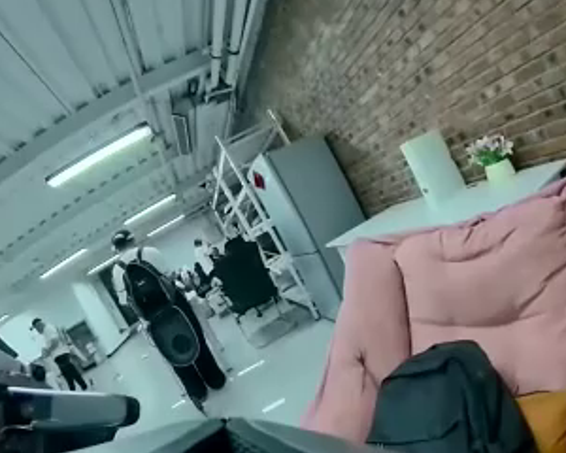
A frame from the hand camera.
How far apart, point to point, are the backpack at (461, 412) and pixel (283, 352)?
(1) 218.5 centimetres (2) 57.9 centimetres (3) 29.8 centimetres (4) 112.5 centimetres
(1) 218.5 centimetres

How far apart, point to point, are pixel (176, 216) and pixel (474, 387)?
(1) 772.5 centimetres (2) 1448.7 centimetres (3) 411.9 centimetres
(3) 411.9 centimetres

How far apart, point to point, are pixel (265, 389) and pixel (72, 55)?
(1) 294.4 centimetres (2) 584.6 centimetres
(1) 294.4 centimetres

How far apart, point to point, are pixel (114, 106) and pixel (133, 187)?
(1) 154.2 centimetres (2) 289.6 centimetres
(1) 154.2 centimetres

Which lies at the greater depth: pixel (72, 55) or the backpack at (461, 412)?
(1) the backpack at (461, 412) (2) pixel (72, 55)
(2) pixel (72, 55)

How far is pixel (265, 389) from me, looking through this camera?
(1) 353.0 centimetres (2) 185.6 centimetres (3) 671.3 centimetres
(2) 185.6 centimetres

